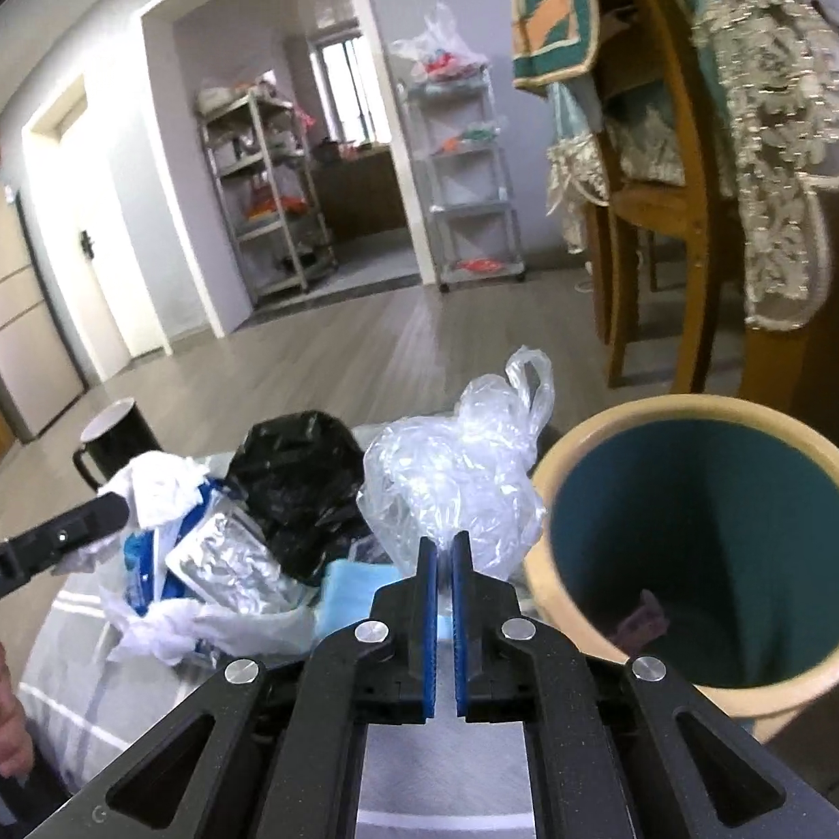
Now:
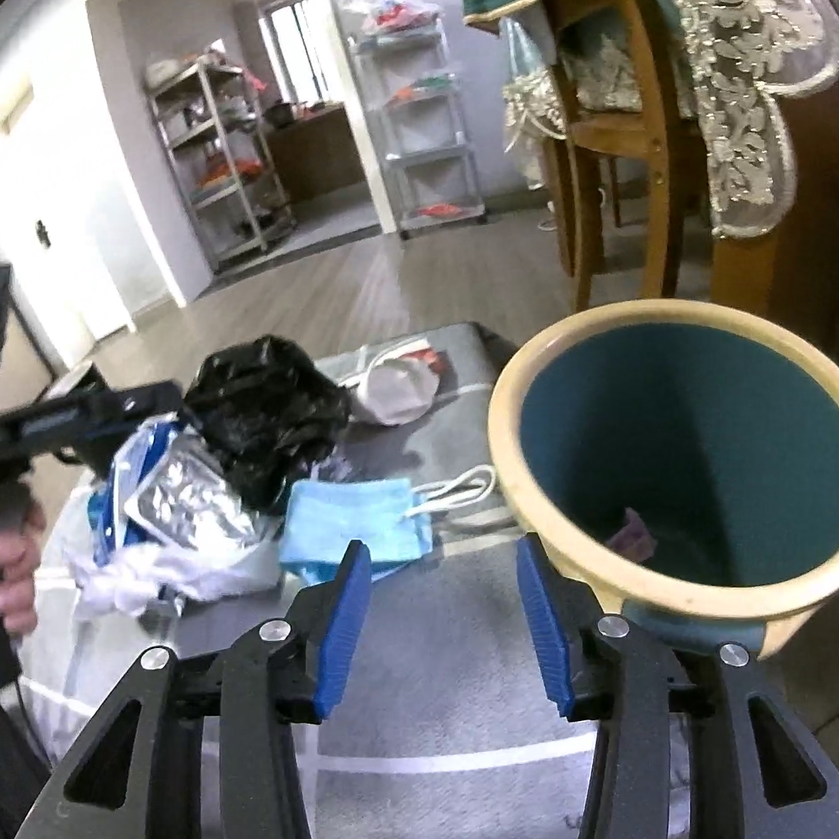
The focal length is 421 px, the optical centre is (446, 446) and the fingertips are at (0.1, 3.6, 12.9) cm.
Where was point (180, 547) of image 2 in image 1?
[220, 606]
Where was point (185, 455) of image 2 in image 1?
[228, 519]
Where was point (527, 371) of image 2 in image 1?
[562, 465]
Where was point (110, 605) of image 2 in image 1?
[147, 653]
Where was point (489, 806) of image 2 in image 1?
out of view
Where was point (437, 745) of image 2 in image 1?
[451, 807]
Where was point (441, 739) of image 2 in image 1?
[454, 802]
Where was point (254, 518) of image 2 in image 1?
[292, 585]
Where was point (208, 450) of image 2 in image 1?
[251, 516]
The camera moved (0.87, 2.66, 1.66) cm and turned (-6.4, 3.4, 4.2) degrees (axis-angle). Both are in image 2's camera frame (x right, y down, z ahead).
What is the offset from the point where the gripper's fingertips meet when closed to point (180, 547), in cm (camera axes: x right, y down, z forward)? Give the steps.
In image 1: (220, 606)
Lens distortion: too large to triangulate
Depth by eye ≈ 20.5 cm
Right of the camera ≈ -15.5 cm
Down from the camera ≈ 5.9 cm
Offset = (right, down, depth) − fingertips = (-15.5, 5.9, 20.5) − (0.1, 3.6, 12.9) = (-15.6, 2.3, 7.6) cm
If I closed now, would that point be between the fingertips? no
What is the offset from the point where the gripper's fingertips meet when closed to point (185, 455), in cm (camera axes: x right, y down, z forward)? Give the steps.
In image 1: (228, 519)
Lens distortion: too large to triangulate
Depth by eye ≈ 24.0 cm
Right of the camera ≈ -17.3 cm
Down from the camera ≈ 0.6 cm
Offset = (right, down, depth) − fingertips = (-17.3, 0.6, 24.0) − (0.1, 3.6, 12.9) = (-17.4, -3.0, 11.1) cm
If I closed now, would that point be between the fingertips? no
